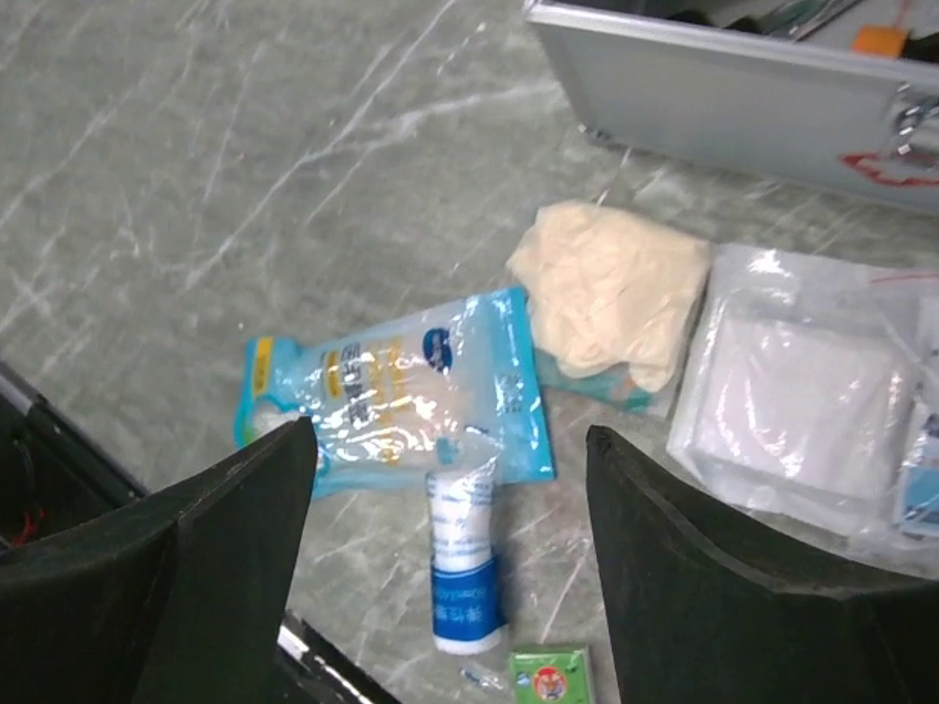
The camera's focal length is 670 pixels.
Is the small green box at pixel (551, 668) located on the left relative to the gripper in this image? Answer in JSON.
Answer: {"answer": false}
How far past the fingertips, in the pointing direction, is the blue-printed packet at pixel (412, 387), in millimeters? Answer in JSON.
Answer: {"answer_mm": 119}
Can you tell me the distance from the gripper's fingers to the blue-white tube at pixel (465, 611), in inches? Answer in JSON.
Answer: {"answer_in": 7.1}
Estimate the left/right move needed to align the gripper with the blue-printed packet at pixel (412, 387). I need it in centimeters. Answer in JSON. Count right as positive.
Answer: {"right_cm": -2.4}
